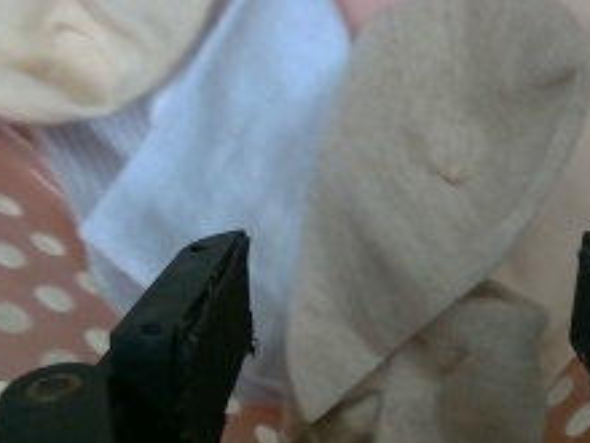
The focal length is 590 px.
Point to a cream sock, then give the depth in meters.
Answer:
[65, 6], 0.150 meters

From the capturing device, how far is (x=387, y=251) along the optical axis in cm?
12.0

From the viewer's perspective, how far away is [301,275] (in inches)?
5.43

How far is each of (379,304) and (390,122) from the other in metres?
0.04

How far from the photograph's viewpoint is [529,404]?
0.350 ft

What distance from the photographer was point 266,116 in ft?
0.48

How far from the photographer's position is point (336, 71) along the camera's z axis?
15.0 cm

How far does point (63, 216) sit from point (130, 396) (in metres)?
0.11

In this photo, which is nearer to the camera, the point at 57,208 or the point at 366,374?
the point at 366,374

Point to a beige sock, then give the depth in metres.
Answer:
[438,248], 0.113 metres

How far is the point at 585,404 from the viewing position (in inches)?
4.88

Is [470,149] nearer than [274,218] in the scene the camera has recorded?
Yes

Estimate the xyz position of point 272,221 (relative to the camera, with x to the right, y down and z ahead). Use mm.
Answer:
(-5, 0, 149)

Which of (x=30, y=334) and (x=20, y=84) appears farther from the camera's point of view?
(x=20, y=84)

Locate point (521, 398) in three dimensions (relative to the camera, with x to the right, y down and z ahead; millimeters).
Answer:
(44, 34, 108)

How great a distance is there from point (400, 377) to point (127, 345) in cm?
7.5

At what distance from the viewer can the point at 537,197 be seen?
104 mm

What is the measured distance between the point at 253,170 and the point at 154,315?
2.98 inches

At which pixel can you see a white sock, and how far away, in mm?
(199, 170), 139 mm

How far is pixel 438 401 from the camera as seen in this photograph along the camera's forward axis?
0.391 feet
